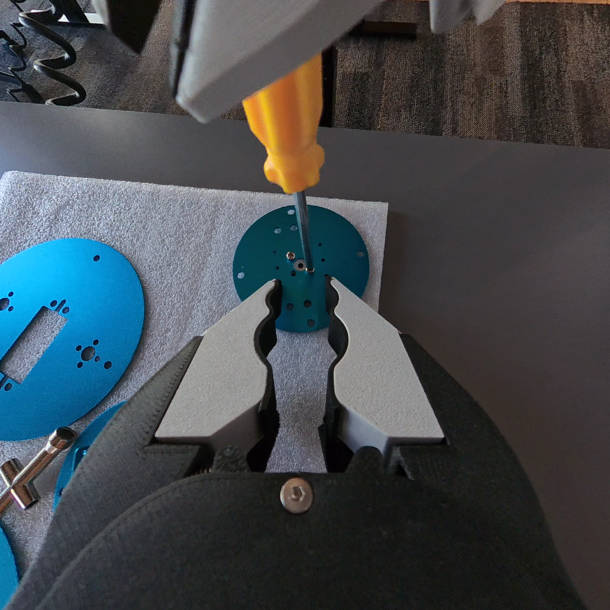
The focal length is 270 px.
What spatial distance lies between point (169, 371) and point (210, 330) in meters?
0.021

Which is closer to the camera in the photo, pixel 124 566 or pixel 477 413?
pixel 124 566

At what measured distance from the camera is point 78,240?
176 millimetres

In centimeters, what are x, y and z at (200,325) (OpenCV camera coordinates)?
(-6.0, 1.1, 15.5)

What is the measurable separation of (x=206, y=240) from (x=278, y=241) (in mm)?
48

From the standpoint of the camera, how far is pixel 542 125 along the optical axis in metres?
1.066

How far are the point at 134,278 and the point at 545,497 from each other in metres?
0.240

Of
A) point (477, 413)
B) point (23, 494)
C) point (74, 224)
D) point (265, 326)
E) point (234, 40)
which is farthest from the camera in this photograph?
point (74, 224)

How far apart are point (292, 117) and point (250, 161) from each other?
0.477 feet

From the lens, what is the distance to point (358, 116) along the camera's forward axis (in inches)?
44.50

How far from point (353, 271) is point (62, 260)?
0.601 feet

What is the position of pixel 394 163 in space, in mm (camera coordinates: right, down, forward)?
(60, -95, 182)

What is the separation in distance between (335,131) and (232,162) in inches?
3.02

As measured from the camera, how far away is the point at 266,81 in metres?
0.040

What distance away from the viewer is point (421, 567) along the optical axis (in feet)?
0.136

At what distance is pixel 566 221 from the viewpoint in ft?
0.531

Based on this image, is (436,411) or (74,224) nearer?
(436,411)

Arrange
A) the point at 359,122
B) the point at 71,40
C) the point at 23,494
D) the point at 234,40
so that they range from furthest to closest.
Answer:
the point at 71,40, the point at 359,122, the point at 23,494, the point at 234,40

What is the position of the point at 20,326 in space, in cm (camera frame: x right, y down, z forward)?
(-16.9, 1.2, 16.0)

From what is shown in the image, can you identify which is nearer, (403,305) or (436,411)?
(436,411)

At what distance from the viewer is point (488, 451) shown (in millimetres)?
60

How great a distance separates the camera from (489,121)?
1086 millimetres

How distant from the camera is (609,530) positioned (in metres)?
0.117
